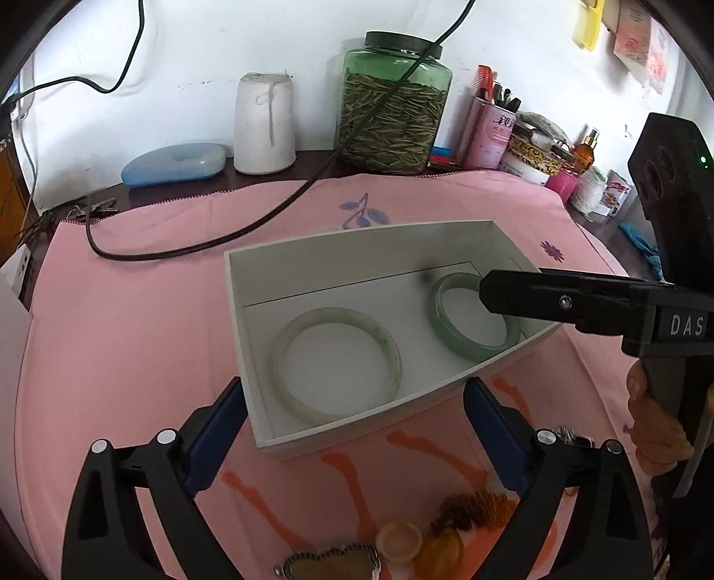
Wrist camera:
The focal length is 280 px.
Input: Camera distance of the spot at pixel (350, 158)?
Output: I'd estimate 0.288 m.
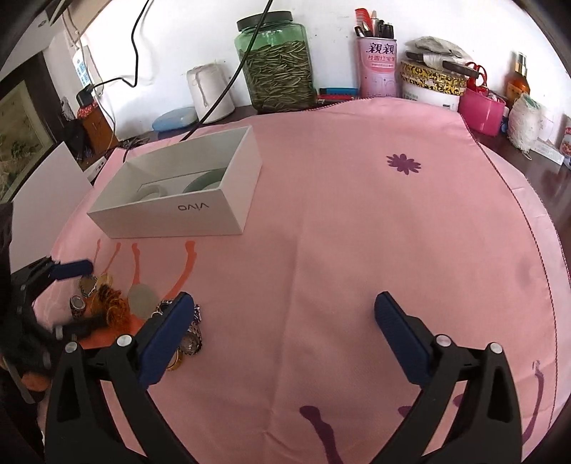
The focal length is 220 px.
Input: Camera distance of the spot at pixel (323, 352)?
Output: I'd estimate 0.102 m.
